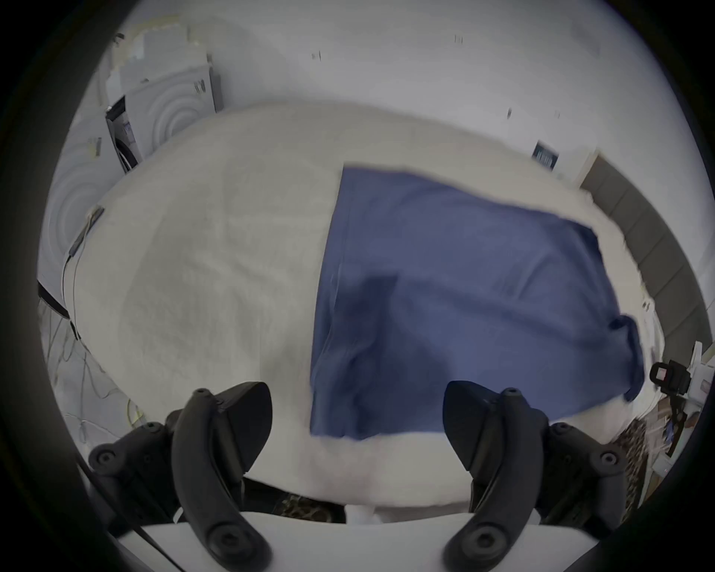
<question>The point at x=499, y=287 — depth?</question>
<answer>20.5 cm</answer>
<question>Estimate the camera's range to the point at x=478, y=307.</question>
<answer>18.8 cm</answer>
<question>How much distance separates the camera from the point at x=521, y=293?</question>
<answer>20.4 cm</answer>
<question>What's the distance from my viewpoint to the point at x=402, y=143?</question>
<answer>40.2 cm</answer>
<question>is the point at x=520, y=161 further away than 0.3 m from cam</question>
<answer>yes</answer>
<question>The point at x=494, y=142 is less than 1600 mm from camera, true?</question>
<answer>yes</answer>
